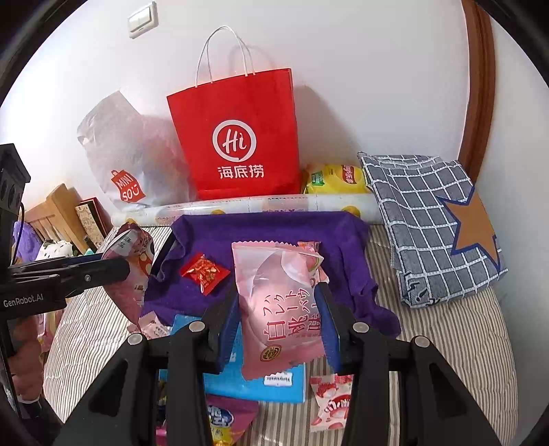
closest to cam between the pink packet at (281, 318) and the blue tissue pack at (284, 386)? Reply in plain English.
The pink packet at (281, 318) and the blue tissue pack at (284, 386) differ in depth, and the closer of them is the pink packet.

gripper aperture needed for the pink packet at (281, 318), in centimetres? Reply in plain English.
The pink packet at (281, 318) has a width of 3.7cm.

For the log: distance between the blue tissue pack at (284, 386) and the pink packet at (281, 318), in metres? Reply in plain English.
Straight-line distance, the blue tissue pack at (284, 386) to the pink packet at (281, 318): 0.121m.

